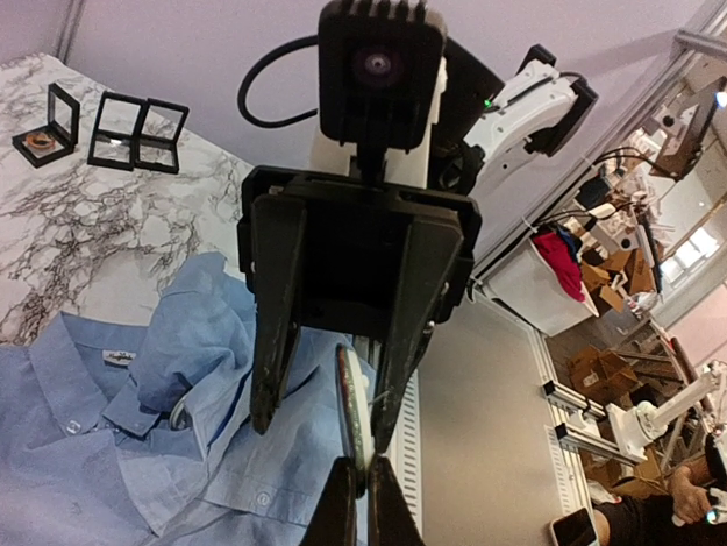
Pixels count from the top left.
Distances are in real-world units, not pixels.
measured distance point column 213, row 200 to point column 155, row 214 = 10 cm.
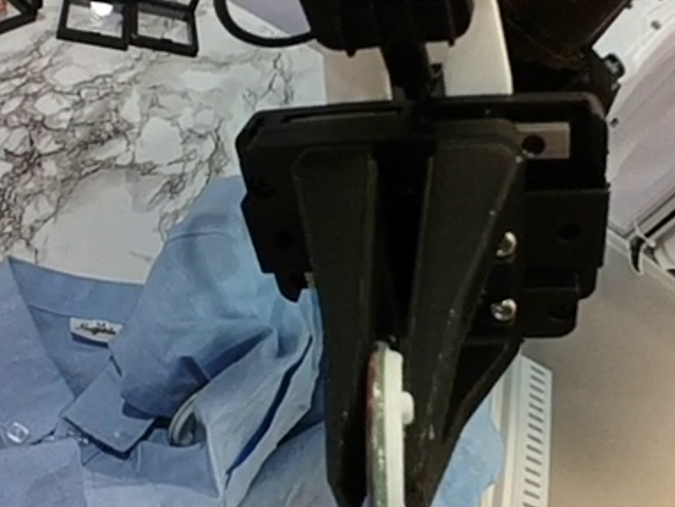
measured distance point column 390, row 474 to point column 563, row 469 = 46 cm.
